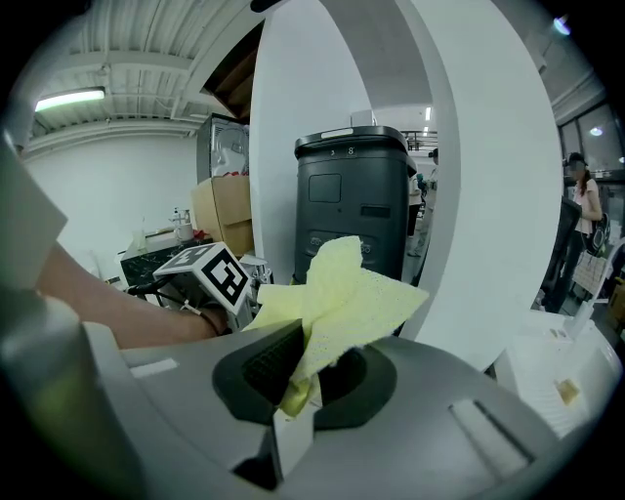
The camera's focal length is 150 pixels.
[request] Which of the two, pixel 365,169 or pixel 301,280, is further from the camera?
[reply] pixel 301,280
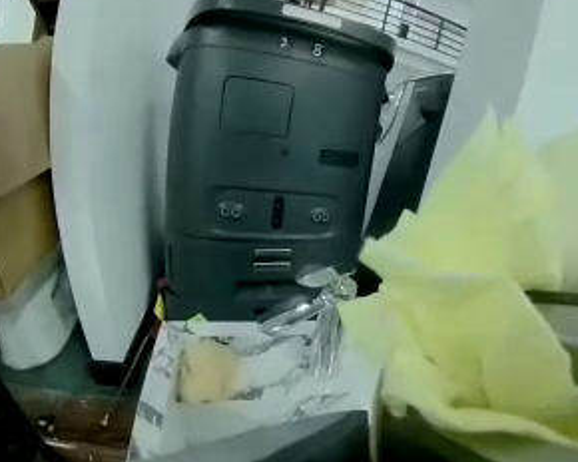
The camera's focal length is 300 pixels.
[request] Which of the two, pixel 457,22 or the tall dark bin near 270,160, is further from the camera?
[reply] pixel 457,22
